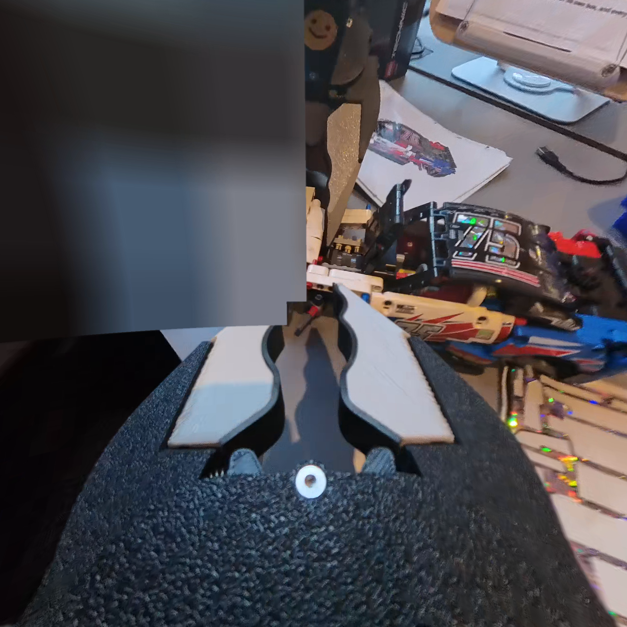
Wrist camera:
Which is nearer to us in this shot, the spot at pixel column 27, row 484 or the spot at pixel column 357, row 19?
The spot at pixel column 357, row 19.
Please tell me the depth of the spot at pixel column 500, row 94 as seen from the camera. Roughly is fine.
43 centimetres.
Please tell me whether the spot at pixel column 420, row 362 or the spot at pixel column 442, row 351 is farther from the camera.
The spot at pixel column 442, row 351.
